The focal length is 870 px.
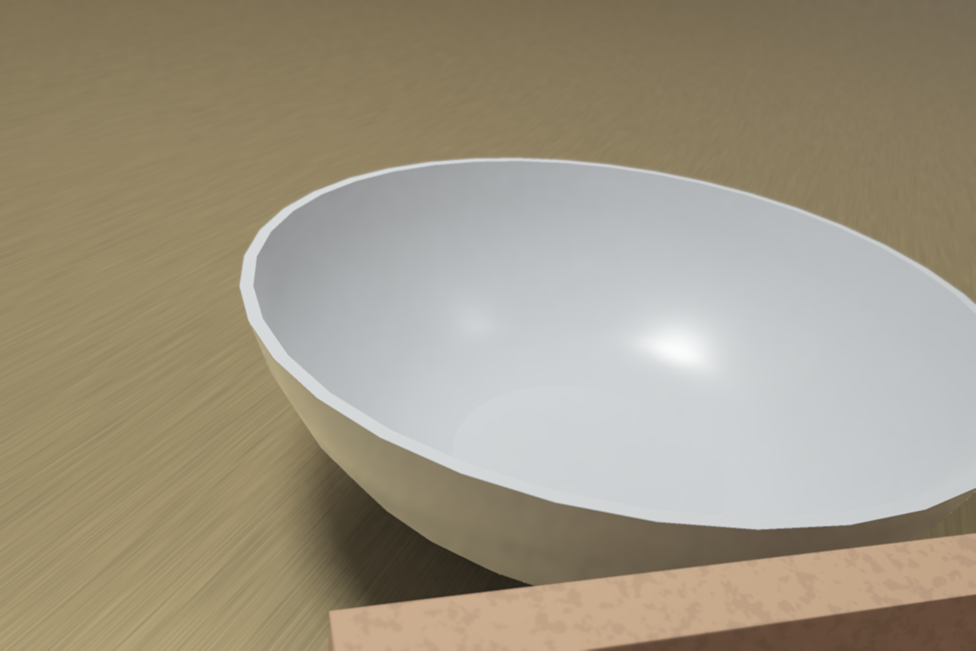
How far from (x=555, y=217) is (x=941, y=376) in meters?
0.14

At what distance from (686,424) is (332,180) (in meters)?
0.25

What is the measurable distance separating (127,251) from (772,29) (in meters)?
0.97

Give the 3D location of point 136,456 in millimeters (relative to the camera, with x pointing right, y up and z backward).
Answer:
(-98, -36, -242)

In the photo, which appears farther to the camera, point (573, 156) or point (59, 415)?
point (573, 156)

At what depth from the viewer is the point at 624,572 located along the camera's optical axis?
0.513 feet

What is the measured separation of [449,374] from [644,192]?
0.10 m

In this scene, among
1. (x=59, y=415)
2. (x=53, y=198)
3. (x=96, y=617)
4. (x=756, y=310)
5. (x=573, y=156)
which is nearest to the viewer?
(x=96, y=617)

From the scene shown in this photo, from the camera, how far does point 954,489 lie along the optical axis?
0.519ft

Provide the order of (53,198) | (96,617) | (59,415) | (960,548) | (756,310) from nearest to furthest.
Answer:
1. (960,548)
2. (96,617)
3. (59,415)
4. (756,310)
5. (53,198)

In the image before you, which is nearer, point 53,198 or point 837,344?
point 837,344

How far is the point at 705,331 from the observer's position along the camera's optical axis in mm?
297

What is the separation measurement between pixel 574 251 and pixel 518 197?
0.03 m

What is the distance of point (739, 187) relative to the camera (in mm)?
513

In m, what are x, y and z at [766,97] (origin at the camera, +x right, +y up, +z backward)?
(0.237, 0.195, -0.743)

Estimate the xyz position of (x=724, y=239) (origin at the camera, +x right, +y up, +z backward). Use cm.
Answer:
(8.2, 3.0, -30.1)

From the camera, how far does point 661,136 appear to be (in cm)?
59.7

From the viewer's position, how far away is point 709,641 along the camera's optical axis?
0.11 metres

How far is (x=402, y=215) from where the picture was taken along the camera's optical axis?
0.29 m

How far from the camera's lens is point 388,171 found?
280 mm

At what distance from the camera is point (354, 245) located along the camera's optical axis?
26.9 cm

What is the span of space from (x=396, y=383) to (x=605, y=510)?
0.425ft

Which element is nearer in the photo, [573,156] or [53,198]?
[53,198]
